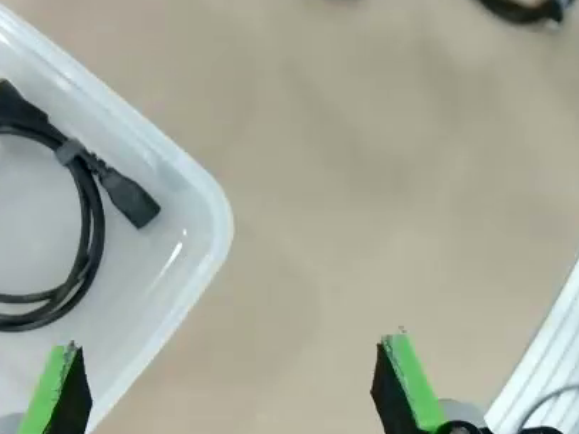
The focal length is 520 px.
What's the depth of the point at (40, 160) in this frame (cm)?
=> 35.6 centimetres
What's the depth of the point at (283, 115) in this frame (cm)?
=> 39.9 centimetres
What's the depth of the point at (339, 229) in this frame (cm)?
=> 39.7 centimetres
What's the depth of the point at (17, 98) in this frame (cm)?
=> 32.3 centimetres
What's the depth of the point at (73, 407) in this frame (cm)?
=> 11.7 centimetres
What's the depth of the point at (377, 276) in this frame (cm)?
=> 39.9 centimetres
